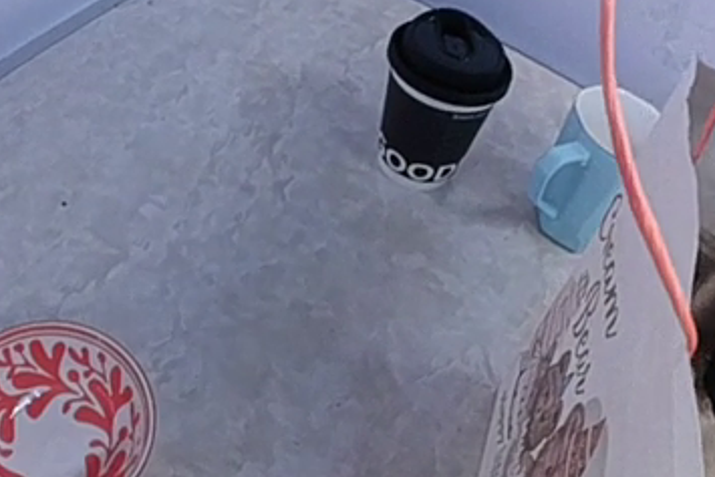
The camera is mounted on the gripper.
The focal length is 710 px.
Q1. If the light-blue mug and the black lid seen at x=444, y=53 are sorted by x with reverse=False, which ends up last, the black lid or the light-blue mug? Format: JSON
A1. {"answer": "the light-blue mug"}

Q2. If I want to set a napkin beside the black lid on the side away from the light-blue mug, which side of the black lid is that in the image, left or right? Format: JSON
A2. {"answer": "left"}

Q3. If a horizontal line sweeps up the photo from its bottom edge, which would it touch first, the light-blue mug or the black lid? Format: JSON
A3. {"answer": "the light-blue mug"}

